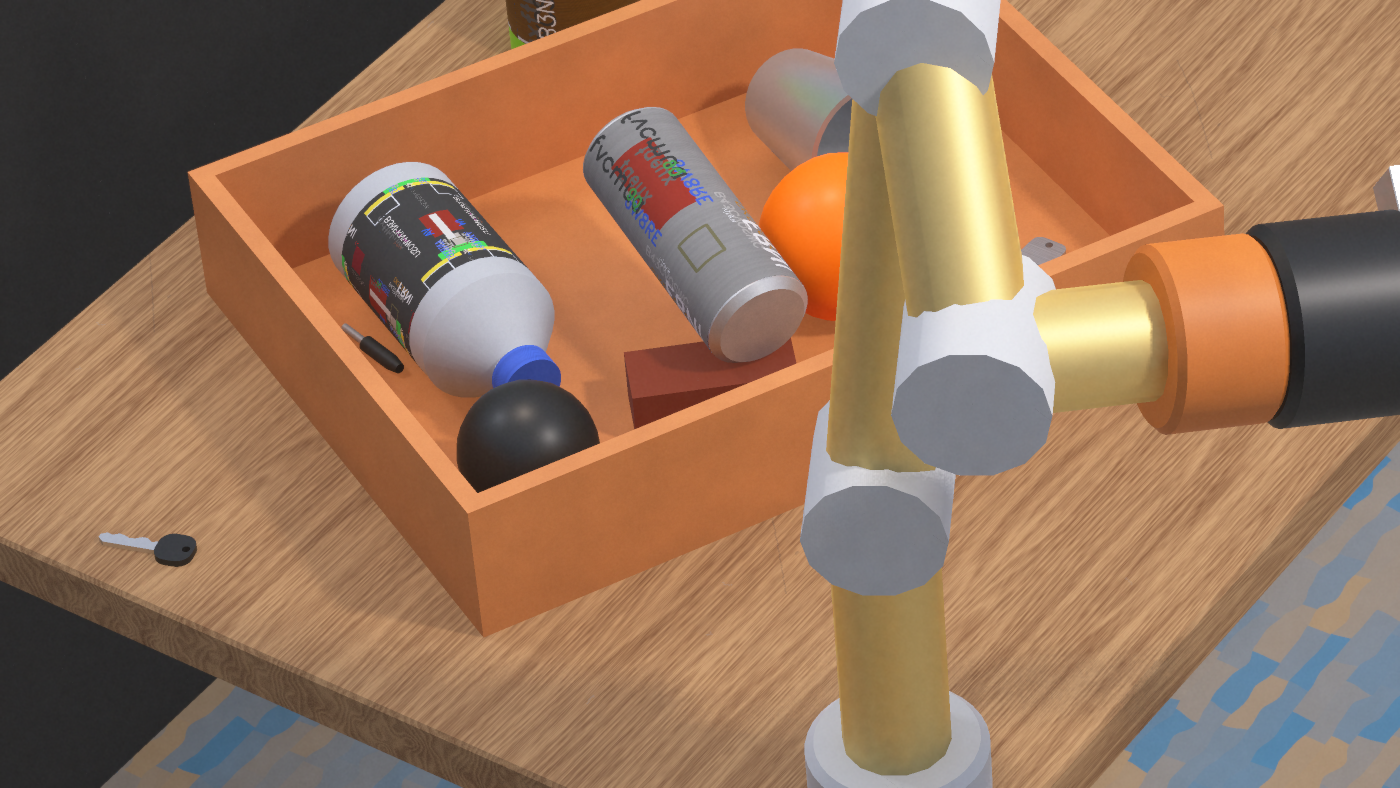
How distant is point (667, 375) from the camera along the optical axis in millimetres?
2689

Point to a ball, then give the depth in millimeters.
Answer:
[521, 432], 2613 millimeters

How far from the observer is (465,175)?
2838 millimetres

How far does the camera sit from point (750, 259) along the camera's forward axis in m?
2.664

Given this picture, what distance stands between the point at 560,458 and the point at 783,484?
0.107m

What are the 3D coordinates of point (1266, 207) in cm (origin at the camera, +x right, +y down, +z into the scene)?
(27.8, -9.1, 280.4)

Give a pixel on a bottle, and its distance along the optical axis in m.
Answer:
(443, 281), 2.692 m

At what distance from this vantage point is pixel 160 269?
282.8 centimetres

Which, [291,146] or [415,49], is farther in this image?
[415,49]

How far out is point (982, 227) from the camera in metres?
2.198

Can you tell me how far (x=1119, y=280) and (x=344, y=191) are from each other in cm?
39.4

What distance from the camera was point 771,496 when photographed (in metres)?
2.644

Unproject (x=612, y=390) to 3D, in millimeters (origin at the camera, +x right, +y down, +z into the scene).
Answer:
(-42, -2, 2726)

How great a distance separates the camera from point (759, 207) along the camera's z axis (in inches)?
111.30

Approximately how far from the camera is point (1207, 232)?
2691 mm

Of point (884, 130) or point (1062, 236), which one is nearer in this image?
point (884, 130)

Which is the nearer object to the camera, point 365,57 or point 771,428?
point 771,428

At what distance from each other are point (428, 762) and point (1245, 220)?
1.687ft

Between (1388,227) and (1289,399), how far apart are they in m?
0.079
